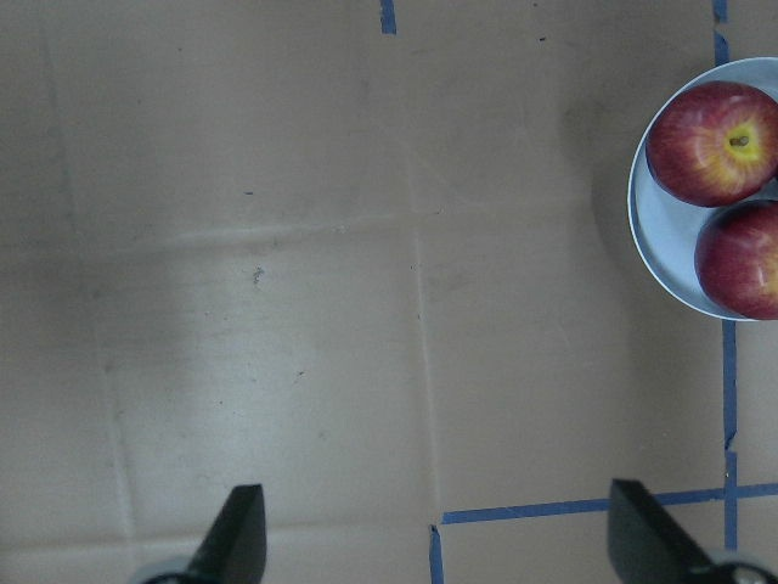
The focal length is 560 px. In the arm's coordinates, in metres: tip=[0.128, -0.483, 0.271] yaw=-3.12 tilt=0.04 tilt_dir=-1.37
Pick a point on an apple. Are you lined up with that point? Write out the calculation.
Apple: at (711, 142)
Where the gripper would land: (413, 347)
Offset right in the picture ≈ 0.180 m
Offset up in the picture ≈ 0.134 m
Picture right, in the arm's axes = (cos(yaw), sin(yaw)) = (cos(-3.12), sin(-3.12)) = (-1.000, -0.022)
Picture up, in the arm's axes = (-sin(yaw), cos(yaw)) = (0.022, -1.000)
Move = offset right × picture right + offset up × picture up = 0.180 × (-1.000, -0.022) + 0.134 × (0.022, -1.000) = (-0.177, -0.138) m
Goal = tip + move = (0.128, -0.483) + (-0.177, -0.138) = (-0.049, -0.621) m
Length of the move = √((-0.177)² + (-0.138)²) = 0.224 m
Lined up (within 0.02 m)? 0.224 ≥ 0.02, so no
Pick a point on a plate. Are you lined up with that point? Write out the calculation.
Plate: at (665, 224)
Where the gripper would land: (413, 347)
Offset right in the picture ≈ 0.184 m
Offset up in the picture ≈ 0.089 m
Picture right, in the arm's axes = (cos(yaw), sin(yaw)) = (cos(-3.12), sin(-3.12)) = (-1.000, -0.022)
Picture up, in the arm's axes = (-sin(yaw), cos(yaw)) = (0.022, -1.000)
Move = offset right × picture right + offset up × picture up = 0.184 × (-1.000, -0.022) + 0.089 × (0.022, -1.000) = (-0.182, -0.093) m
Goal = tip + move = (0.128, -0.483) + (-0.182, -0.093) = (-0.054, -0.576) m
Length of the move = √((-0.182)² + (-0.093)²) = 0.204 m
Lined up (within 0.02 m)? 0.204 ≥ 0.02, so no
